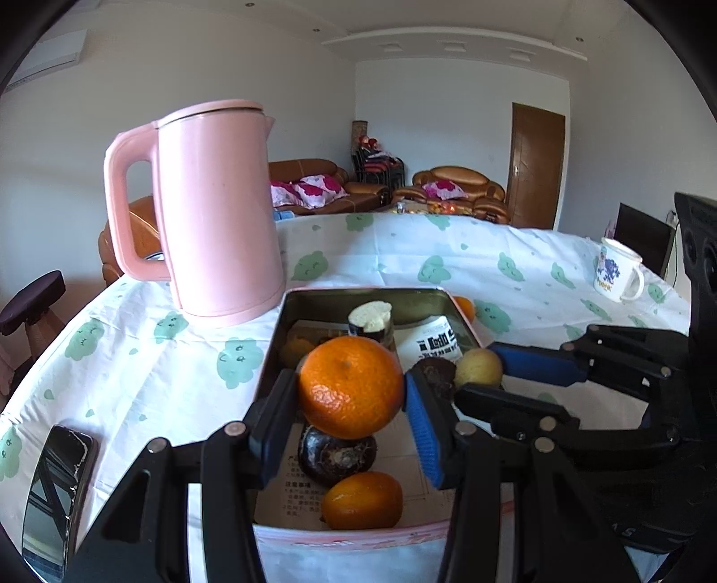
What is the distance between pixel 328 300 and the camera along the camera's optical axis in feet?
0.829

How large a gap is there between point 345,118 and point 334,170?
1238 mm

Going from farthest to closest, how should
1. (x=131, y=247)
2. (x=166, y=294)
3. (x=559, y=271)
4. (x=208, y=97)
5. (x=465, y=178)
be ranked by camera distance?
(x=465, y=178) → (x=208, y=97) → (x=559, y=271) → (x=166, y=294) → (x=131, y=247)

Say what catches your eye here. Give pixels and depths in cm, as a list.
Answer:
- tin tray (359,294): 24.9 cm
- large orange (351,387): 10.2 cm
- pink kettle (215,206): 22.2 cm

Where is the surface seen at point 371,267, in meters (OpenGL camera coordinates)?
(0.029, 0.056, -0.382)

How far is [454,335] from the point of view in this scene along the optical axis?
0.756 ft

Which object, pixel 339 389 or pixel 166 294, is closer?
pixel 339 389

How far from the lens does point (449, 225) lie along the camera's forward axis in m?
0.419

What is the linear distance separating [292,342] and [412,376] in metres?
0.126

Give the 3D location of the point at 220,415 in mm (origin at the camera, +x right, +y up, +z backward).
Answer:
(-97, -80, -176)

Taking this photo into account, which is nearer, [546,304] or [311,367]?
[311,367]

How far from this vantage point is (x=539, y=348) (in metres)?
0.115

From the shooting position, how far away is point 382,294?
0.250 metres

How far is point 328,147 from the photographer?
3578 mm

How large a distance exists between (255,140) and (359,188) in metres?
3.429

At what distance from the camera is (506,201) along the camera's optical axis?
3563mm

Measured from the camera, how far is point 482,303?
0.310 meters

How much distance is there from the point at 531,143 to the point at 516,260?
4.236 metres
